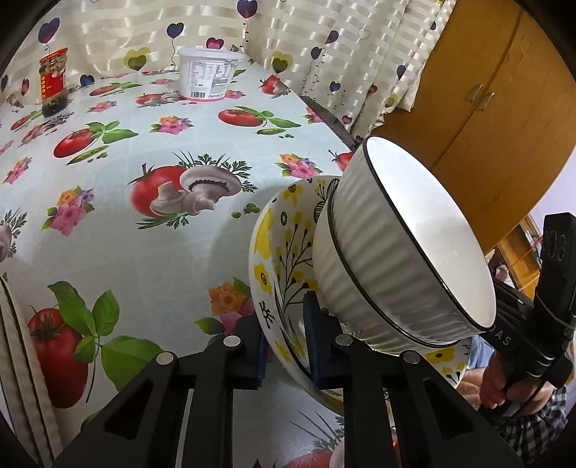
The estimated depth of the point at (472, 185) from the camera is 58.2 centimetres.
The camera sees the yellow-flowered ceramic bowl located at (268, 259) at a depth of 10.5 centimetres.
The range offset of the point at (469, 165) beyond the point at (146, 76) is 23.0 centimetres.
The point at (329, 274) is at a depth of 9.1 centimetres.
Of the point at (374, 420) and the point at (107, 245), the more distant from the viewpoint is the point at (107, 245).
